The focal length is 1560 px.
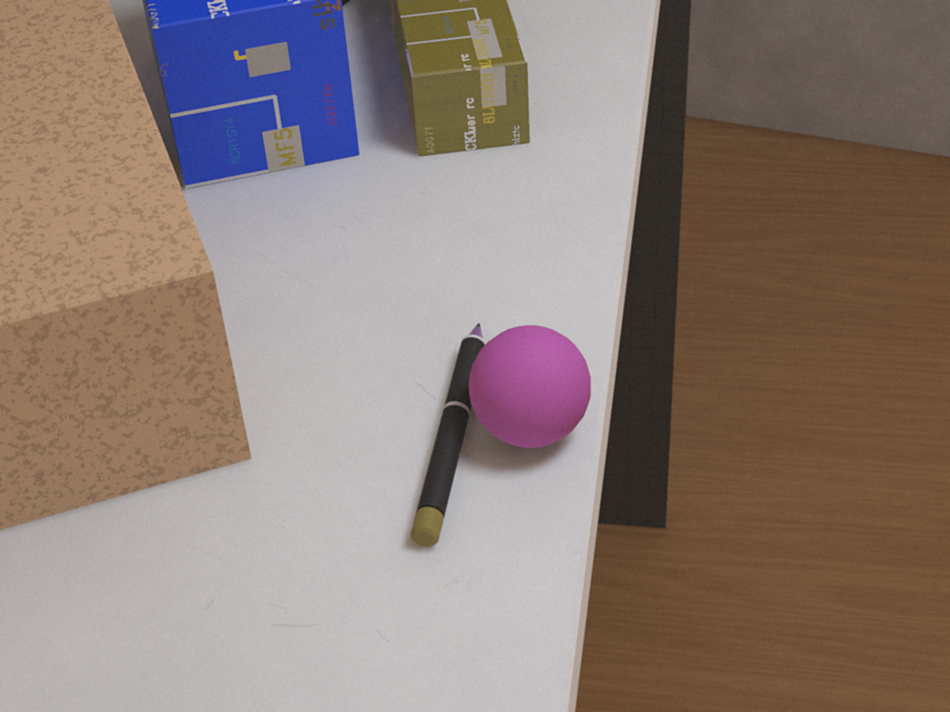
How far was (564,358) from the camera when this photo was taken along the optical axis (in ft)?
1.618

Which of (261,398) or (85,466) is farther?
(261,398)

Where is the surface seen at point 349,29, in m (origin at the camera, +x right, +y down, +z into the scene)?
(-0.058, -0.152, 0.726)

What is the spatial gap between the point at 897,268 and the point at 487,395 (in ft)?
4.145

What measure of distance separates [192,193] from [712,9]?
4.179 feet

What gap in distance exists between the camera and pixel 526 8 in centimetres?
73.2

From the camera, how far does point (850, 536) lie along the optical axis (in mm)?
1391

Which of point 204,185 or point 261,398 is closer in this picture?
point 261,398

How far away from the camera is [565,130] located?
2.146ft

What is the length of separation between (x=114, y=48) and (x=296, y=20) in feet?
0.242

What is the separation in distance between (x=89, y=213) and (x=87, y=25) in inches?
4.75

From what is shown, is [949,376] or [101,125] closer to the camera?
[101,125]

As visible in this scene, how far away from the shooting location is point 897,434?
4.867ft

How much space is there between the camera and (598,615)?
133.8 cm

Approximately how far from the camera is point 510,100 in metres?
0.632

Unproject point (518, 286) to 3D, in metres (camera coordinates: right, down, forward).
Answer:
(0.016, -0.026, 0.578)

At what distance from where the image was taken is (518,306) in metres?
0.569
